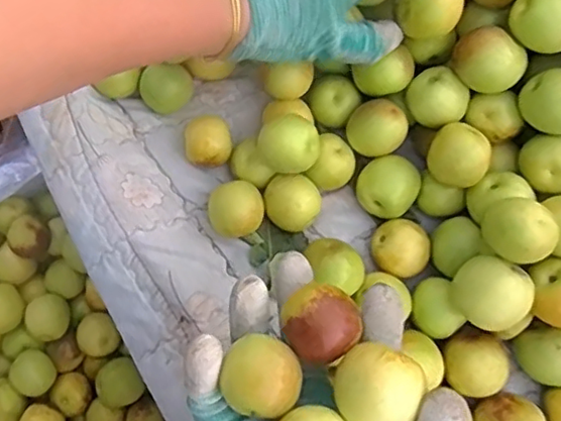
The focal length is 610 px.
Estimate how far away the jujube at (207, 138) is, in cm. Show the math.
Opposite edges: (207, 115), (207, 167)
Actual span ≈ 3.4 cm
Span in the image = 167 - 115 = 52 px
Distance = focal length * actual span / span in the image = 610 * 3.4 / 52 = 39.9 cm
